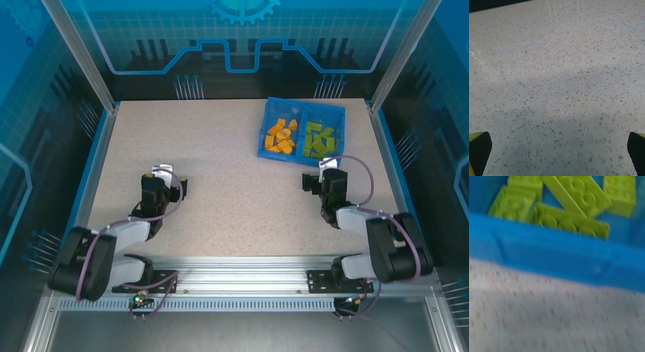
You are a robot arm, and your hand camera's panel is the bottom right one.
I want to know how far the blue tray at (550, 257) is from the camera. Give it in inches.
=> around 5.5 in
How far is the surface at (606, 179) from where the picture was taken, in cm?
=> around 21.6 cm
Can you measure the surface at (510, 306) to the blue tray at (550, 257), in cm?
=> around 5.3 cm
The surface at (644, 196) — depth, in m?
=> around 0.192 m
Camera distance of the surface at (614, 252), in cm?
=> around 13.1 cm
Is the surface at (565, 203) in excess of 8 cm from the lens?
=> yes
